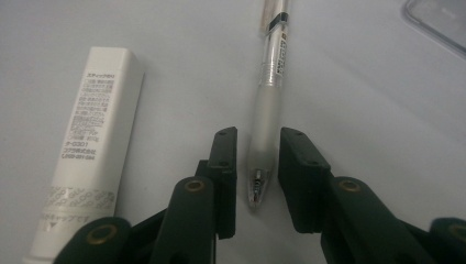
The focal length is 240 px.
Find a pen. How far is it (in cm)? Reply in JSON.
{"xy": [263, 151], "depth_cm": 10.7}
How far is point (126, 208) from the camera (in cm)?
10.8
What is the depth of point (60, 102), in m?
0.124
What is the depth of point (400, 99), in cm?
12.0
